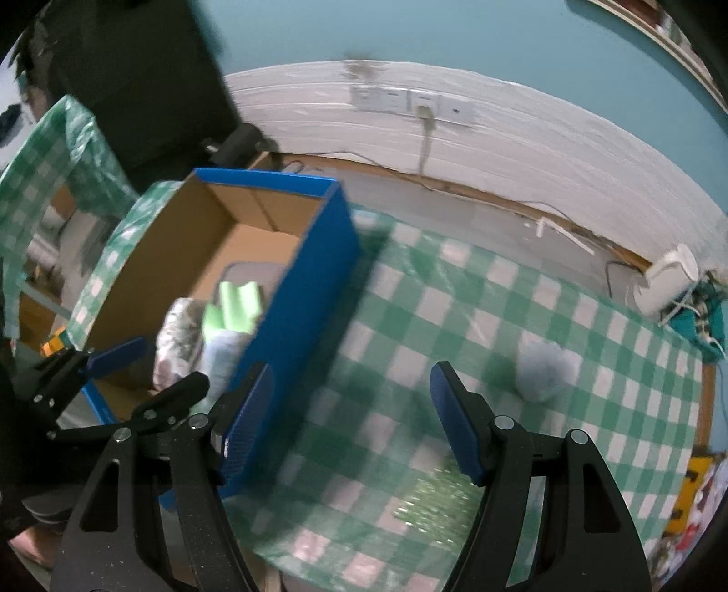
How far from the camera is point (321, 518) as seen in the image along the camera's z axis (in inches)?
8.08

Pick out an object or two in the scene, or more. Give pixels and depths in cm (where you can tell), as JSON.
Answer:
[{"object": "grey sock ball", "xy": [544, 371], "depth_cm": 22.2}, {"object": "white kettle", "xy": [669, 278]}, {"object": "green checkered cloth", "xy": [455, 319], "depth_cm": 27.9}]

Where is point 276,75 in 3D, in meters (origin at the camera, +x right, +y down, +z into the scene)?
(-0.238, -0.695, 0.665)

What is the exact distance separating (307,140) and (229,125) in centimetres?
32.4

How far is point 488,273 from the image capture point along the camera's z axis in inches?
11.22

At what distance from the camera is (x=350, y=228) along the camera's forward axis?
0.906 ft

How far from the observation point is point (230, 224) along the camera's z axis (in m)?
0.389

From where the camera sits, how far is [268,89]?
0.731 meters

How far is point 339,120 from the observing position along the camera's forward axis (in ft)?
2.534

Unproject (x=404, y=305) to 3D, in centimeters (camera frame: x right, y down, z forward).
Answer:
(5.4, 1.0, 28.7)

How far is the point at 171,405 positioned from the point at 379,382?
0.189 metres

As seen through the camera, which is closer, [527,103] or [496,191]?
[527,103]

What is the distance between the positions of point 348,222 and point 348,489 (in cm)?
25.8

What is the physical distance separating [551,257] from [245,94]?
1.162 meters

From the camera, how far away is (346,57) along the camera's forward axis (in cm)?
55.3

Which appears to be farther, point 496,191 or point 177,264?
point 496,191

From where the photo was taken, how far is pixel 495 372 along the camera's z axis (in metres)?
0.255

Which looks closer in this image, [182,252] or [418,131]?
[182,252]
